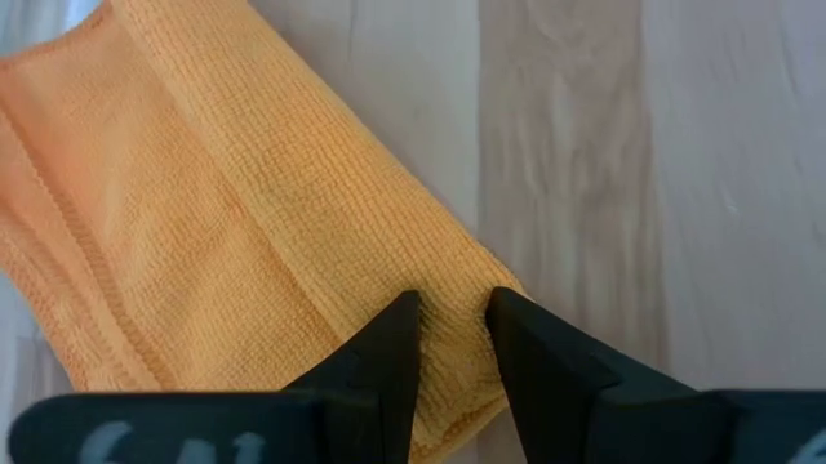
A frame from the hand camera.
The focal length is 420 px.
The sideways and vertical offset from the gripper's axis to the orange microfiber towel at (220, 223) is 6.3 cm left and 2.0 cm up.
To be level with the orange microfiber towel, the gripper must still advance 1.1 cm.
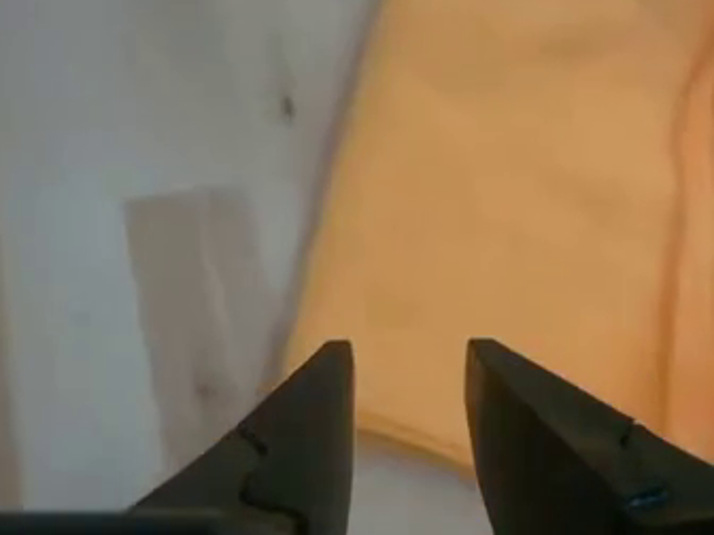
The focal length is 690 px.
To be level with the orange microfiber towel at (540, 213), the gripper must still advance 13.2 cm.
